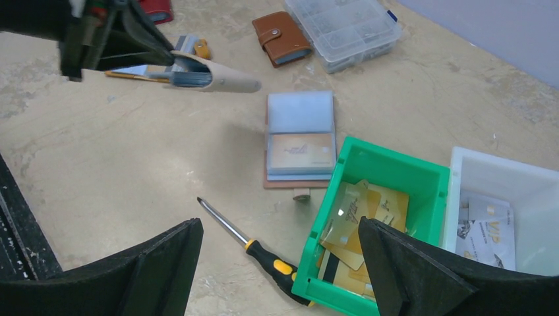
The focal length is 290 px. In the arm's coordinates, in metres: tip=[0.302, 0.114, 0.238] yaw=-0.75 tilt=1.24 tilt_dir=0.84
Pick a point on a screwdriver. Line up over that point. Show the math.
Screwdriver: pixel (278, 268)
Where the gripper would land: (291, 259)
Gap right in the image ~ -0.015 m
Gap up in the image ~ -0.013 m
Image right, in the arm's axes = (cos(yaw), sin(yaw)) = (cos(-0.75), sin(-0.75)) = (0.732, -0.682)
Image up, in the arm's axes = (-sin(yaw), cos(yaw)) = (0.682, 0.732)
Move = gap right * image right + gap up * image up = -0.015 * (0.732, -0.682) + (-0.013) * (0.682, 0.732) = (-0.020, 0.001) m
Target = tip + move = (0.302, 0.114) + (-0.020, 0.001) = (0.282, 0.115) m
Distance to move = sqrt((-0.020)**2 + 0.001**2) = 0.02002 m
Already lined up (within 0.02 m)? 0.02002 >= 0.02, so no
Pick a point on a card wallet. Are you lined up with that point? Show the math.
Card wallet: pixel (284, 43)
Where the gripper would land: (291, 259)
Gap right in the image ~ -0.008 m
Gap up in the image ~ 0.344 m
Image right, in the arm's axes = (cos(yaw), sin(yaw)) = (cos(-0.75), sin(-0.75)) = (0.732, -0.682)
Image up, in the arm's axes = (-sin(yaw), cos(yaw)) = (0.682, 0.732)
Move = gap right * image right + gap up * image up = -0.008 * (0.732, -0.682) + 0.344 * (0.682, 0.732) = (0.229, 0.257) m
Target = tip + move = (0.302, 0.114) + (0.229, 0.257) = (0.531, 0.371) m
Distance to move = sqrt(0.229**2 + 0.257**2) = 0.344 m
Lined up (within 0.02 m)? 0.344 >= 0.02, so no
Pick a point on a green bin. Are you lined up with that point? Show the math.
Green bin: pixel (393, 170)
Where the gripper would land: (291, 259)
Gap right in the image ~ 0.122 m
Gap up in the image ~ 0.093 m
Image right, in the arm's axes = (cos(yaw), sin(yaw)) = (cos(-0.75), sin(-0.75)) = (0.732, -0.682)
Image up, in the arm's axes = (-sin(yaw), cos(yaw)) = (0.682, 0.732)
Move = gap right * image right + gap up * image up = 0.122 * (0.732, -0.682) + 0.093 * (0.682, 0.732) = (0.153, -0.015) m
Target = tip + move = (0.302, 0.114) + (0.153, -0.015) = (0.455, 0.099) m
Distance to move = sqrt(0.153**2 + (-0.015)**2) = 0.154 m
Lined up (within 0.02 m)? 0.154 >= 0.02, so no
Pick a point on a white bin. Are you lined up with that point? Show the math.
White bin: pixel (523, 184)
Where the gripper would land: (291, 259)
Gap right in the image ~ 0.266 m
Gap up in the image ~ 0.073 m
Image right, in the arm's axes = (cos(yaw), sin(yaw)) = (cos(-0.75), sin(-0.75)) = (0.732, -0.682)
Image up, in the arm's axes = (-sin(yaw), cos(yaw)) = (0.682, 0.732)
Move = gap right * image right + gap up * image up = 0.266 * (0.732, -0.682) + 0.073 * (0.682, 0.732) = (0.244, -0.128) m
Target = tip + move = (0.302, 0.114) + (0.244, -0.128) = (0.546, -0.014) m
Distance to move = sqrt(0.244**2 + (-0.128)**2) = 0.276 m
Lined up (within 0.02 m)? 0.276 >= 0.02, so no
